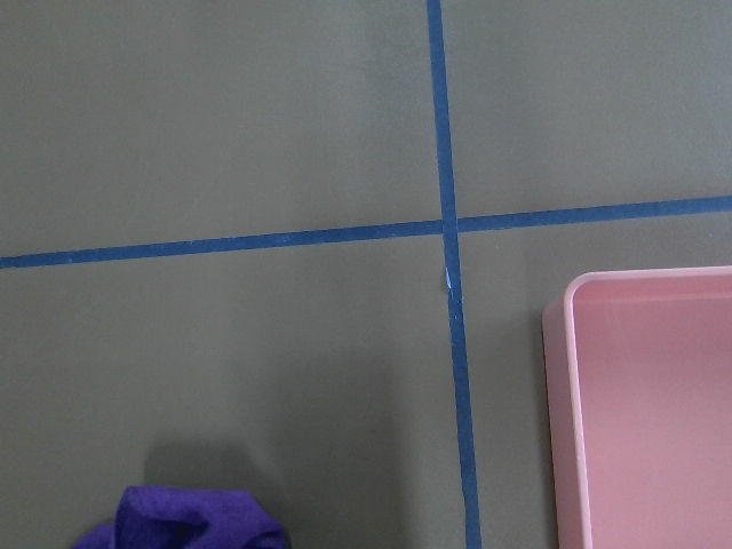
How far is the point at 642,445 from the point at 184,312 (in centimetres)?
32.9

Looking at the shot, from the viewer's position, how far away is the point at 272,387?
1.248 feet

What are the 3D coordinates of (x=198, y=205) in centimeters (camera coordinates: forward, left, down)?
(40.1, 12.8, -5.1)

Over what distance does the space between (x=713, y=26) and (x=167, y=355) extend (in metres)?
0.454

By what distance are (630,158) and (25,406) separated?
18.90 inches

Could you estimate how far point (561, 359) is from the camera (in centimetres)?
28.5

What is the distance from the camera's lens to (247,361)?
385 millimetres

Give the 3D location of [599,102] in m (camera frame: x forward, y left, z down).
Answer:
(0.371, -0.163, -0.120)

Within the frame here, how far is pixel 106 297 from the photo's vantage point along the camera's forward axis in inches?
15.86

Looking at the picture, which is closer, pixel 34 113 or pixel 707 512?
pixel 707 512

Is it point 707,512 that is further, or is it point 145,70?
point 145,70

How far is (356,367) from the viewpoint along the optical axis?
37.4 cm

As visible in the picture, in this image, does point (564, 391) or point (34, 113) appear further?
point (34, 113)

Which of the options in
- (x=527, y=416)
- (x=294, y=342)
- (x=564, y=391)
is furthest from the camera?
(x=294, y=342)

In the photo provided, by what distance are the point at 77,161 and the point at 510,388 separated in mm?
371

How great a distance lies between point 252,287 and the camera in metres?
0.389

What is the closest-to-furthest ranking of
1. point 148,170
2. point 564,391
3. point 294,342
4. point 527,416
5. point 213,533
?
1. point 564,391
2. point 213,533
3. point 527,416
4. point 294,342
5. point 148,170

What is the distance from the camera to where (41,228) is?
0.416 meters

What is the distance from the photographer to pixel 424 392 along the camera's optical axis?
0.367 meters

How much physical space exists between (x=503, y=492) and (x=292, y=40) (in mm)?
360

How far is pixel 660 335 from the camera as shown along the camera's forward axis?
1.141 ft

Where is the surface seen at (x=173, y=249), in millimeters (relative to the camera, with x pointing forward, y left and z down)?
(400, 147, -17)

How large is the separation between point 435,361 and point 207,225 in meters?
0.196
